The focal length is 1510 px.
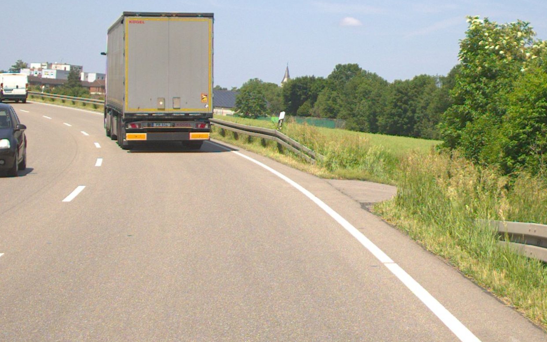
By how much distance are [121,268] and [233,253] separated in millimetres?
1788

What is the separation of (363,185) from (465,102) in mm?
9747

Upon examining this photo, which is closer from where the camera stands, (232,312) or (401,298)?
(232,312)

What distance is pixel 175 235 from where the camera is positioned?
17.3 metres

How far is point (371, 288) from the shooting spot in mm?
12624

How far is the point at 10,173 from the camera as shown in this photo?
101ft

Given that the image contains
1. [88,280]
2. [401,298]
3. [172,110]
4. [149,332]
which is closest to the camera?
[149,332]

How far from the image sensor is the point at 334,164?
32.6 m

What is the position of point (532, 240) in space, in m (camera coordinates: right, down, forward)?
(2.12, 0.57, 12.35)

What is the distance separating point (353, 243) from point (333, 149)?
1712cm

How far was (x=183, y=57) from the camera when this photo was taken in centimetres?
4206

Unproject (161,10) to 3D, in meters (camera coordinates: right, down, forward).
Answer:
(-3.09, -4.41, 41.94)

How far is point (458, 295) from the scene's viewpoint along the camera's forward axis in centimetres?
1219

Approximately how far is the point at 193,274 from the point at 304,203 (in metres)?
9.30

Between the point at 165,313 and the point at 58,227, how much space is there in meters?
7.57

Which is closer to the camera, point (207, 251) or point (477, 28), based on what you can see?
point (207, 251)

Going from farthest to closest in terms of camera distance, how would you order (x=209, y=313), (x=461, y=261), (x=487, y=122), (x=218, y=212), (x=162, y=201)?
(x=487, y=122)
(x=162, y=201)
(x=218, y=212)
(x=461, y=261)
(x=209, y=313)

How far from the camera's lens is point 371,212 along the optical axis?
2073cm

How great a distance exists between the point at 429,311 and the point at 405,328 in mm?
852

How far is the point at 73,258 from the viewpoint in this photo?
14983 mm

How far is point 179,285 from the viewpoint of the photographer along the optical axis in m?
12.9

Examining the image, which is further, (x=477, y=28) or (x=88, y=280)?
(x=477, y=28)

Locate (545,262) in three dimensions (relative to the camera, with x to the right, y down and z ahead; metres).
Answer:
(2.19, 0.73, 12.13)
